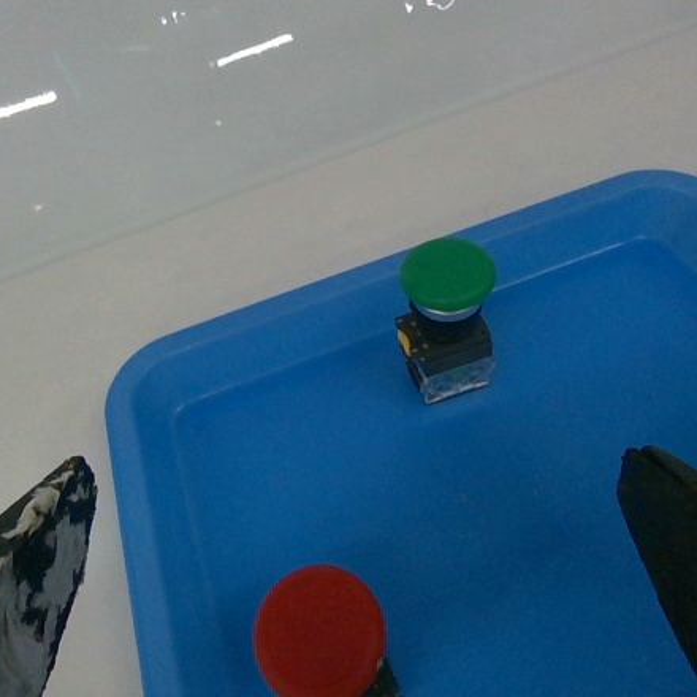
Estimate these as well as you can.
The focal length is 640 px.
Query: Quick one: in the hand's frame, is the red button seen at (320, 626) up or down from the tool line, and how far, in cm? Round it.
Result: Down: 9 cm.
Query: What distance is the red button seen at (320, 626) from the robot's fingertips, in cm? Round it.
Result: Around 10 cm.
